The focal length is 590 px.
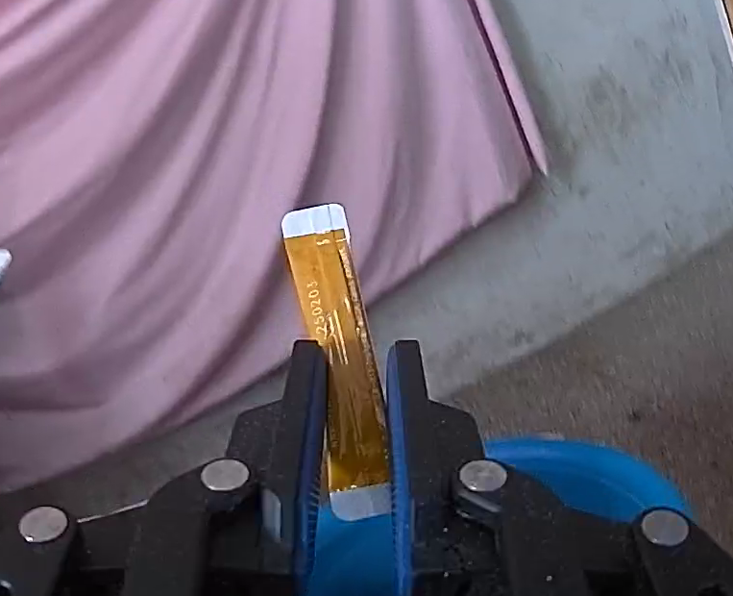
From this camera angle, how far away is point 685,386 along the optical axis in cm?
101.0

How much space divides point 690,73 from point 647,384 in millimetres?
848

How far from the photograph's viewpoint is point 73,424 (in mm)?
1090

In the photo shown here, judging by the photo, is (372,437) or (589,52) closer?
(372,437)

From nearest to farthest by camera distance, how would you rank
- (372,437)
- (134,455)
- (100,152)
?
(372,437)
(100,152)
(134,455)

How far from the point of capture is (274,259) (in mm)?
1090

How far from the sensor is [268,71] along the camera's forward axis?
3.422 ft

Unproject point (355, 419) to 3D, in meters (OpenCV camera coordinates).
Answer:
(-0.002, 0.024, 0.113)

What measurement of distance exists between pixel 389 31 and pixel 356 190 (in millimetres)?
315

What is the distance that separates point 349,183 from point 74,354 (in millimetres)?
634

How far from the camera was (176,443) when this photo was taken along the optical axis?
123.1 centimetres

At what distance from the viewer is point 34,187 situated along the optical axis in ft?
3.192

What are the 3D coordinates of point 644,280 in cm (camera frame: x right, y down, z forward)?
(72.0, -2.8, 141.4)

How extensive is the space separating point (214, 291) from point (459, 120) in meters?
0.582

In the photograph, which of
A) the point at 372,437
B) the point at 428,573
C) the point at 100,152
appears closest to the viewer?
the point at 428,573

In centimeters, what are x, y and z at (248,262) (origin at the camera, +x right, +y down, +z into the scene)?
(-22.1, -6.4, 109.1)

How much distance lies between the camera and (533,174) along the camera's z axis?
121.4 cm

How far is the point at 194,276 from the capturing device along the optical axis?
3.572 feet

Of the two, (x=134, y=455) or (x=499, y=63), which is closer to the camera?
(x=499, y=63)

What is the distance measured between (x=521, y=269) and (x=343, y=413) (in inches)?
49.51

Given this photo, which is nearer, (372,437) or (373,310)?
(372,437)

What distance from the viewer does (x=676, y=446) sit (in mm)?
888

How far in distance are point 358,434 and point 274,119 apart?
1.024 m
